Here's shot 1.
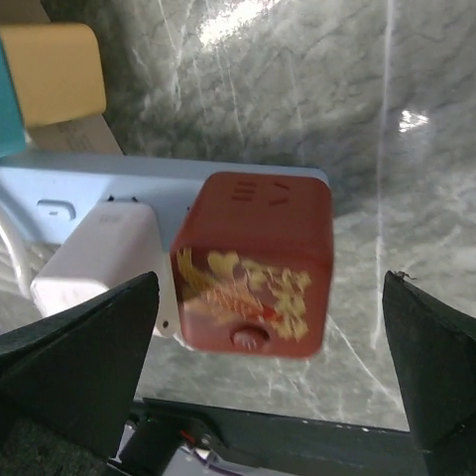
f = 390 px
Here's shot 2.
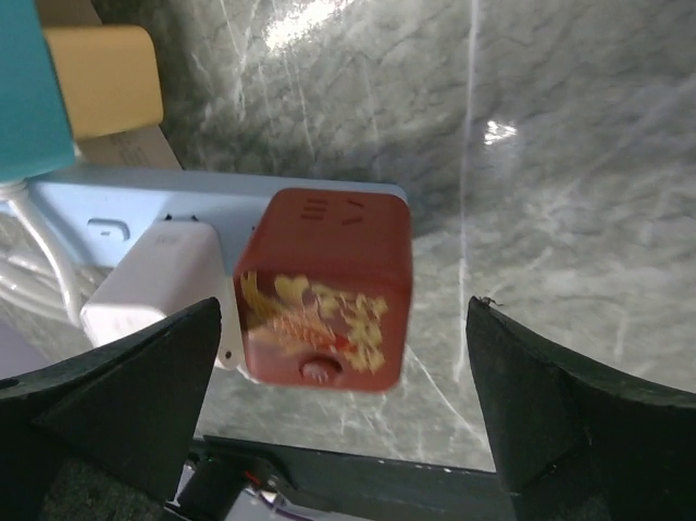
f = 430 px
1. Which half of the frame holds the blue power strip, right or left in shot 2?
left
